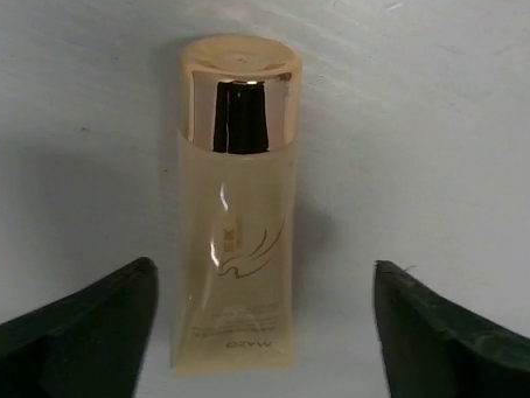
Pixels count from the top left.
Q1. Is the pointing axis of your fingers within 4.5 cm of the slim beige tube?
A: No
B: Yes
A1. B

